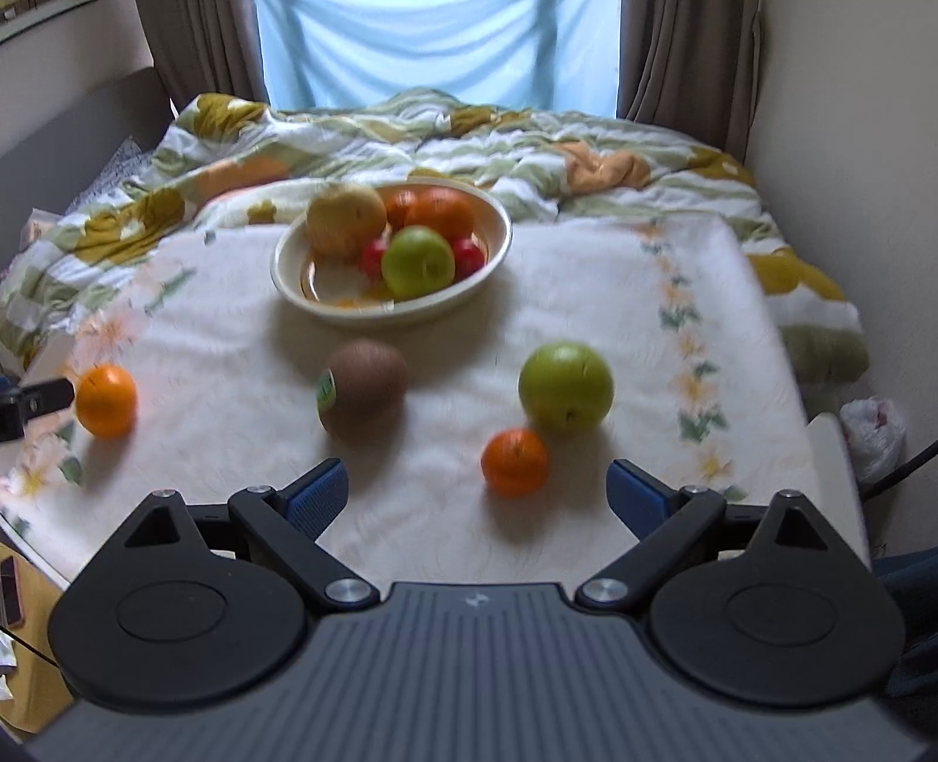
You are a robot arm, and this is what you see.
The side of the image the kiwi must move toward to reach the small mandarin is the right.
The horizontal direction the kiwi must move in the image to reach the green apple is right.
